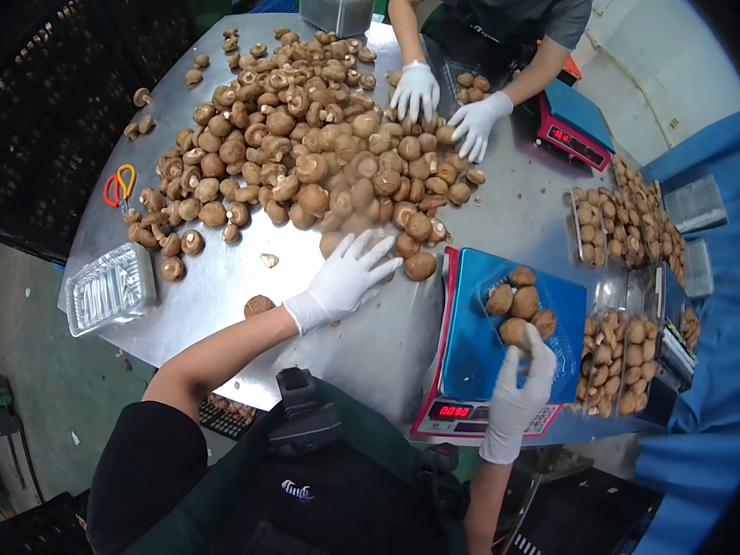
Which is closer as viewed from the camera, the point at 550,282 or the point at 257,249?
the point at 550,282

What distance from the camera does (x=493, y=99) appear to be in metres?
0.495

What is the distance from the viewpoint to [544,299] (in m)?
0.395

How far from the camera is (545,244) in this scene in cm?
56.0

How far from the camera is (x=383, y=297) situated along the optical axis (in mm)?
489

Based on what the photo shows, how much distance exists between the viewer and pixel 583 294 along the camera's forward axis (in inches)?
16.22

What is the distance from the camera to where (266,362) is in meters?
0.435

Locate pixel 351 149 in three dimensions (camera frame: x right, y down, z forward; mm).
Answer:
(-28, -207, 424)

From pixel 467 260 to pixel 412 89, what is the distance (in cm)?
37.5

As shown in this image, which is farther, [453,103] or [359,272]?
[453,103]

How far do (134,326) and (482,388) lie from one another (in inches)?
24.54

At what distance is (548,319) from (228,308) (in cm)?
51.8

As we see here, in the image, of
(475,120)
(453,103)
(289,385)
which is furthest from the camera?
(453,103)

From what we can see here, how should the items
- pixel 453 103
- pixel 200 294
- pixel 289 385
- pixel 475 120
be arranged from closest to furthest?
pixel 289 385 → pixel 200 294 → pixel 475 120 → pixel 453 103

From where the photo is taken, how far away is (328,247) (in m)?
0.473

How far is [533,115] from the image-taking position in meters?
0.626

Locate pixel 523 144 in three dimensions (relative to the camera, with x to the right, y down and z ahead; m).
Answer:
(0.408, -0.349, 0.611)

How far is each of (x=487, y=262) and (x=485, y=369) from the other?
0.522 feet

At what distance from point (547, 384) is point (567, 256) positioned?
454 millimetres

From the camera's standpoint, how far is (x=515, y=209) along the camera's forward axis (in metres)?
0.565

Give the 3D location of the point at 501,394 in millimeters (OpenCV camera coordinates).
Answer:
(151, 132, 279)

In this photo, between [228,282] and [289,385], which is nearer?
[289,385]

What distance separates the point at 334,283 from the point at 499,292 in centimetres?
23.1
